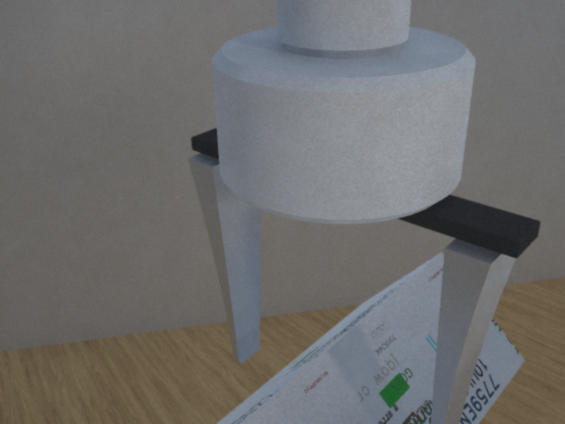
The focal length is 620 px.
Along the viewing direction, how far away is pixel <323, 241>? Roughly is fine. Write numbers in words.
two hundred ninety-seven centimetres
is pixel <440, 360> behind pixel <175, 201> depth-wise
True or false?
false
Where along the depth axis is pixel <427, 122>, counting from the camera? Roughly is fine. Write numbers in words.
seventeen centimetres
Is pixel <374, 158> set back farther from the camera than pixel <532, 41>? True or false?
false
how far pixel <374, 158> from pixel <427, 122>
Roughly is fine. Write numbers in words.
two centimetres
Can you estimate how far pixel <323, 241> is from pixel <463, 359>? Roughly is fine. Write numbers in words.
two hundred seventy-eight centimetres
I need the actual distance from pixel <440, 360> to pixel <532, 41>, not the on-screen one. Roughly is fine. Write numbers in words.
three hundred thirty-seven centimetres
